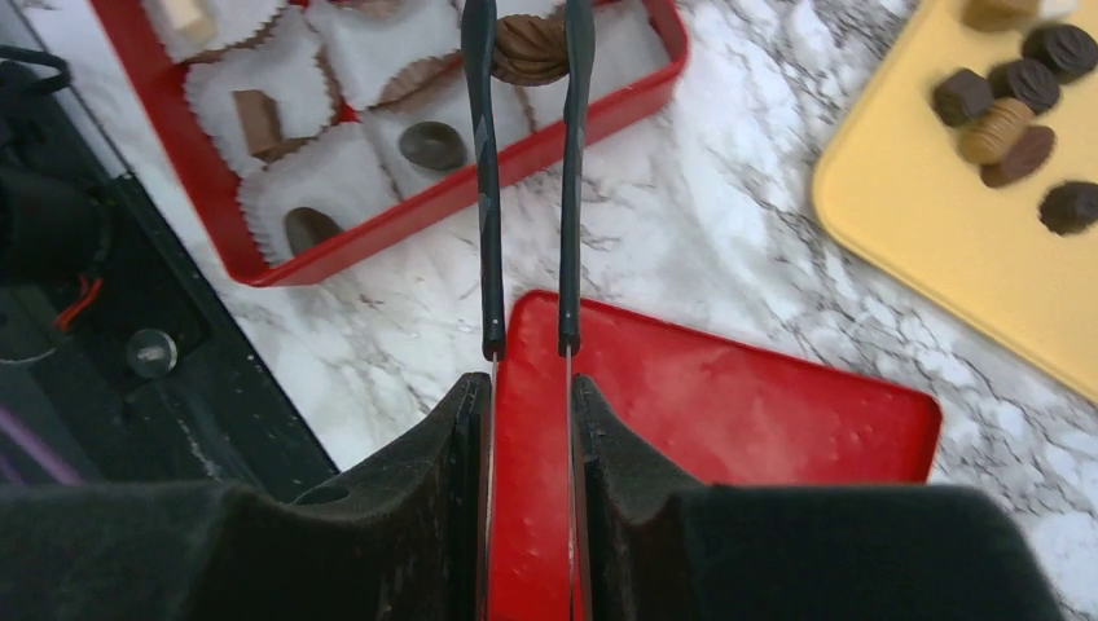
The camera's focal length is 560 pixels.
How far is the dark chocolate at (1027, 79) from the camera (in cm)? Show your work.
Physical size ~ 2.0 cm
Edge pixels: (1019, 99), (1035, 61)
Apparent size = sqrt((1035 - 1019)**2 + (99 - 61)**2) = 41 px
Distance from the camera = focal length * physical size / apparent size = 560 * 2.0 / 41 = 27.3 cm
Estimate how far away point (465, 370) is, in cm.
33.1
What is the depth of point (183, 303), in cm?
33.3
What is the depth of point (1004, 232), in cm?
30.6
